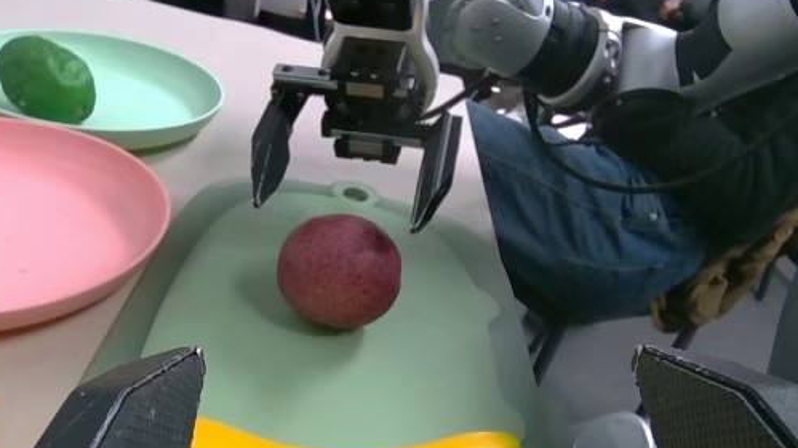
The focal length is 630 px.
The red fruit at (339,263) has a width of 6 cm.
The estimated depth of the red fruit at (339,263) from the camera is 30 cm.
